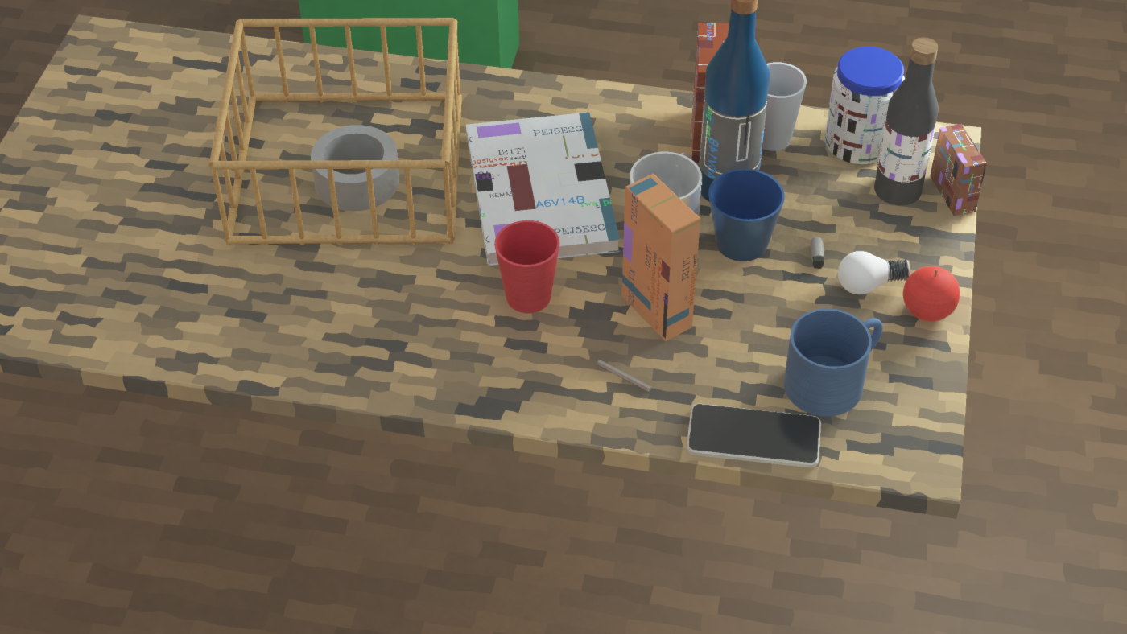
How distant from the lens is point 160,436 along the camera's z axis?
298.6 centimetres

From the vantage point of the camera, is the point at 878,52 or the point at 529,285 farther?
the point at 878,52

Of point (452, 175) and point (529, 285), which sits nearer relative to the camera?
point (529, 285)

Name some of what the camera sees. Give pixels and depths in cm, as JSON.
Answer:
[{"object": "cup", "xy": [782, 104], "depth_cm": 222.2}]

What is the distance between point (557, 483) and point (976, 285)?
0.88 metres

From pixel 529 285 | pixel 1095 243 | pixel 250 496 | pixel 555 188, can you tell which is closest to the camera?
pixel 529 285

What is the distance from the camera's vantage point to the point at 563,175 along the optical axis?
2230 millimetres

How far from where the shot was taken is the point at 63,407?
9.936ft

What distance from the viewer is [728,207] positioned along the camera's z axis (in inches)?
85.66

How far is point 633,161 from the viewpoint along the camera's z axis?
7.477 ft

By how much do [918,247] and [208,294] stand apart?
0.86 meters

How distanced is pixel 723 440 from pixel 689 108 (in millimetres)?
567

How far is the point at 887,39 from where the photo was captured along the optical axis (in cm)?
368.9

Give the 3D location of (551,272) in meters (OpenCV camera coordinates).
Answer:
(-0.014, -0.052, 2.057)

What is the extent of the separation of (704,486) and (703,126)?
909 millimetres

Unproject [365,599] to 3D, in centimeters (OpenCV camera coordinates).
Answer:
(-30.9, 44.1, 276.7)

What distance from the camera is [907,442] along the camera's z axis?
1.97 metres

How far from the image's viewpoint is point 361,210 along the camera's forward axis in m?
2.22
